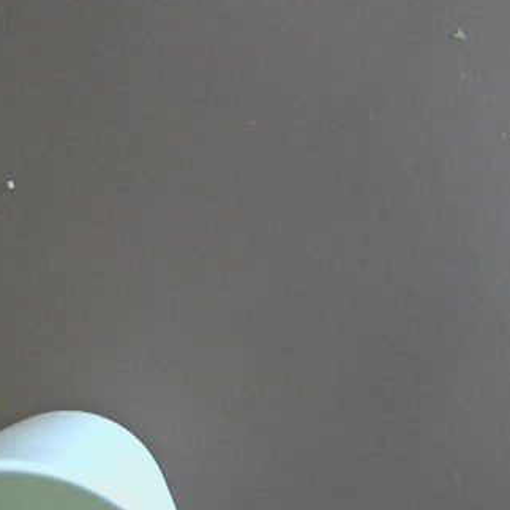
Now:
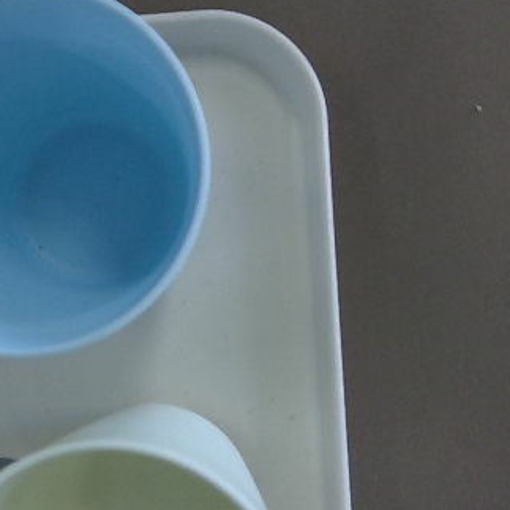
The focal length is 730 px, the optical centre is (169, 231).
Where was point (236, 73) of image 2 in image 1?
out of view
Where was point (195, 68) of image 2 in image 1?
out of view
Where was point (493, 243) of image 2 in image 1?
out of view
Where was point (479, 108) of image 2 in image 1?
out of view
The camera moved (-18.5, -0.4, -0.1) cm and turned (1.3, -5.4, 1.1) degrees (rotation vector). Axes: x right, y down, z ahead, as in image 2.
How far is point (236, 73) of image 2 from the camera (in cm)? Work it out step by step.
In image 1: out of view, so can't triangulate
Depth: about 22.5 cm
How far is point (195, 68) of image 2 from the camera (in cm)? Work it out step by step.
In image 1: out of view, so can't triangulate
Depth: about 22.6 cm
